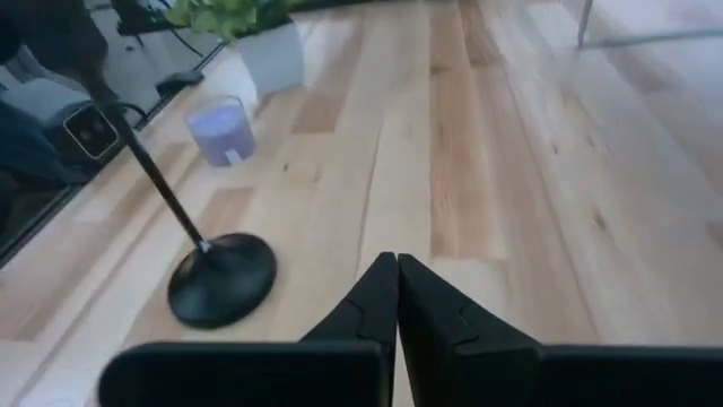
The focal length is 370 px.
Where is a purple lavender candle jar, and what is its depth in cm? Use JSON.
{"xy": [217, 122], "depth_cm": 32.3}
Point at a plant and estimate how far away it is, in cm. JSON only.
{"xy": [234, 18], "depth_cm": 33.0}
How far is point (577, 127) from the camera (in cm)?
29.7
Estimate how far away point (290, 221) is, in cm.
26.8
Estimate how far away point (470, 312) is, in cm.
6.9
